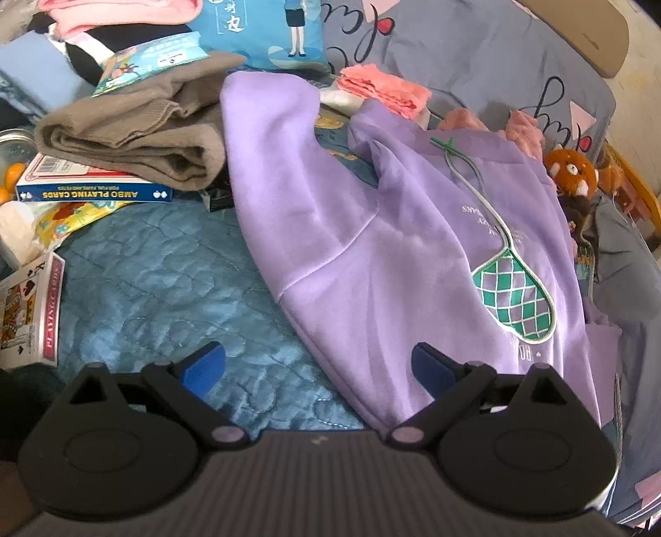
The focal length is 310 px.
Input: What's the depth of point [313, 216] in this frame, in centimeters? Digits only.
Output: 25.9
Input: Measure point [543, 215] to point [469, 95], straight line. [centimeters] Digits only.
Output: 40.7
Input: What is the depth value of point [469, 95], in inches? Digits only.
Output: 22.9
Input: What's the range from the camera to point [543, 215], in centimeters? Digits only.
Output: 35.5
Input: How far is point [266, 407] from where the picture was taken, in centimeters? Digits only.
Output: 18.3
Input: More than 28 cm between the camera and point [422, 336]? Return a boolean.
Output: false
